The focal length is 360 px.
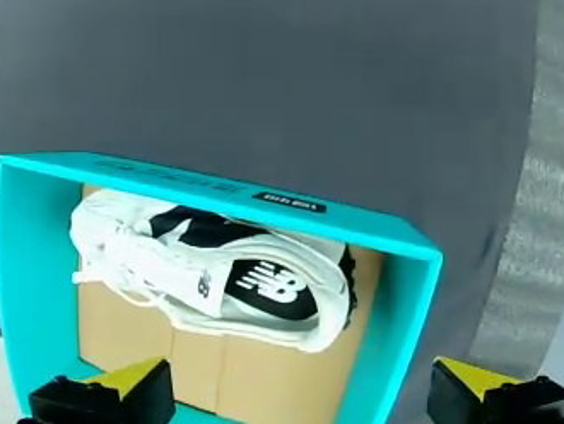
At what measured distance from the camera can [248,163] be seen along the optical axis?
359mm

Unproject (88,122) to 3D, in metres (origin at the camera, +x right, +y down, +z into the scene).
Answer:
(-0.233, -0.109, 0.380)

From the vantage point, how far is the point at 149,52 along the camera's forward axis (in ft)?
1.177

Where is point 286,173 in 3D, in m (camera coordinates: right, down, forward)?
(0.004, -0.038, 0.355)

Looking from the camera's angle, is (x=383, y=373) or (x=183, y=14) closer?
(x=383, y=373)

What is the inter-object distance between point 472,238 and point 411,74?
0.179 m

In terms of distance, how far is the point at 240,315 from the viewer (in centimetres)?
30.7

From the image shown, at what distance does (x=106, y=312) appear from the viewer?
1.330 ft

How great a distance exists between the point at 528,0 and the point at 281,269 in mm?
408

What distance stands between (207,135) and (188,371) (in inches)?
10.81

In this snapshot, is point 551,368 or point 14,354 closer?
point 14,354

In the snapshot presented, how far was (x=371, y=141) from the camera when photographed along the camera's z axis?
33.9 centimetres

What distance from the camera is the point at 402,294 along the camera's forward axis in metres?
0.259

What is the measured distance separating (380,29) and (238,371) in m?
0.403

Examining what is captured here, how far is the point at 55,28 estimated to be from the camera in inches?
14.68

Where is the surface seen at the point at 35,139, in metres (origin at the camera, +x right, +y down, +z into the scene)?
(-0.332, -0.100, 0.396)

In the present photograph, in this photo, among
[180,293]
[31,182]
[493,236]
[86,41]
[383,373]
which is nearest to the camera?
[383,373]

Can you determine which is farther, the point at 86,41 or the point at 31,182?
the point at 86,41

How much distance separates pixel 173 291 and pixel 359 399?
193 millimetres

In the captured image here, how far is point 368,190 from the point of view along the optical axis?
346 mm

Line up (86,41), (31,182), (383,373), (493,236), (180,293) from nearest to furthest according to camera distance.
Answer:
(383,373) → (180,293) → (31,182) → (493,236) → (86,41)

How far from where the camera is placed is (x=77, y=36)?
36.9 centimetres

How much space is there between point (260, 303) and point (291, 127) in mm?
170
